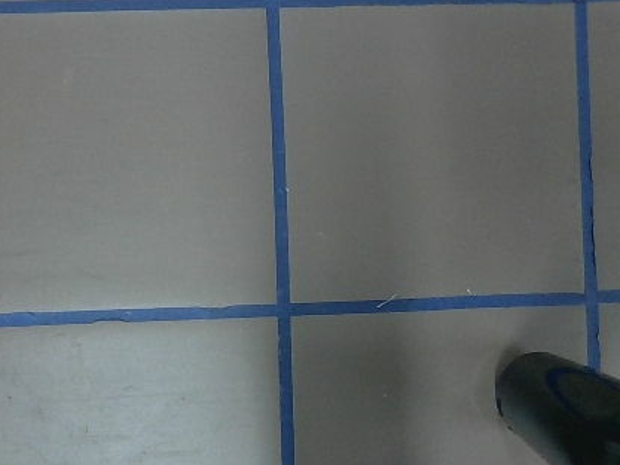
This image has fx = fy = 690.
pixel (161, 193) depth estimate: 52.6 centimeters
pixel (173, 164) depth estimate: 52.8 centimeters
pixel (363, 213) depth estimate: 54.0 centimeters
pixel (207, 183) depth estimate: 53.0 centimeters
pixel (470, 346) depth estimate: 54.2 centimeters
pixel (289, 333) depth estimate: 52.9 centimeters
pixel (3, 187) z distance from camera: 51.4 centimeters
